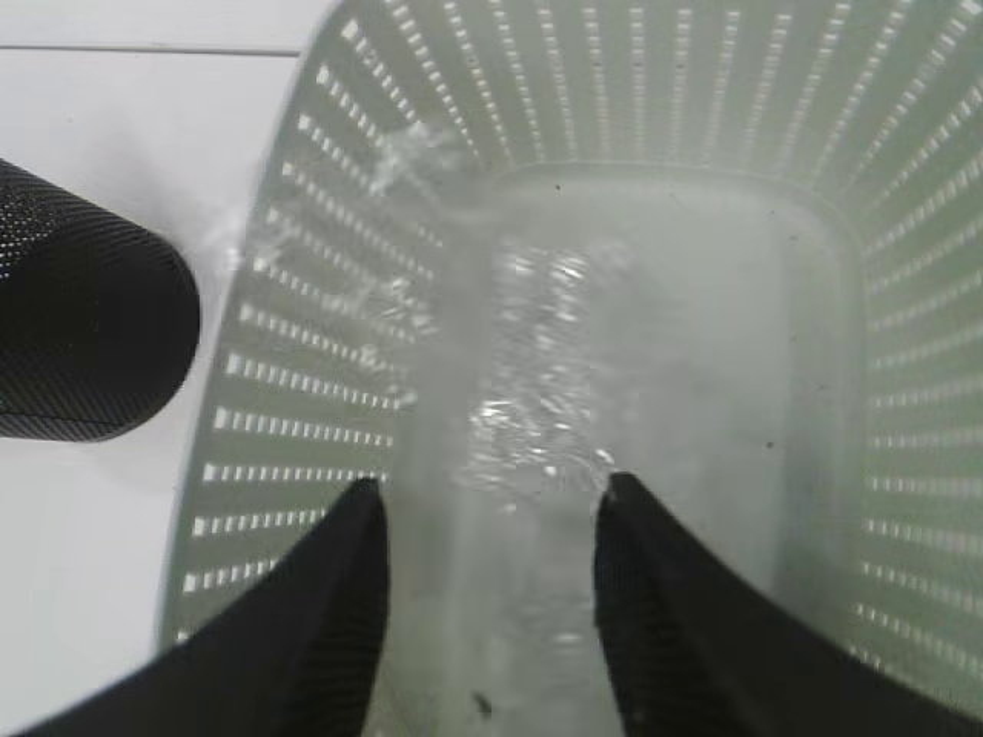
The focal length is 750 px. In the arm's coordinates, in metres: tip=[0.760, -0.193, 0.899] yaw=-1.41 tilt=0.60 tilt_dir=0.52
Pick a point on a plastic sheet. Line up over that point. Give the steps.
Plastic sheet: pixel (529, 398)
Where the gripper would land: (563, 470)
Gap right in the picture ≈ -0.010 m
Gap up in the picture ≈ 0.022 m
Picture right, in the arm's axes = (cos(yaw), sin(yaw)) = (cos(-1.41), sin(-1.41)) = (0.160, -0.987)
Picture up, in the arm's axes = (-sin(yaw), cos(yaw)) = (0.987, 0.160)
Move = gap right × picture right + gap up × picture up = -0.010 × (0.160, -0.987) + 0.022 × (0.987, 0.160) = (0.020, 0.013) m
Target = tip + move = (0.760, -0.193) + (0.020, 0.013) = (0.780, -0.180) m
Length of the move = √(0.020² + 0.013²) = 0.024 m
Lined up before moving (within 0.02 m)? 0.024 ≥ 0.02, so no
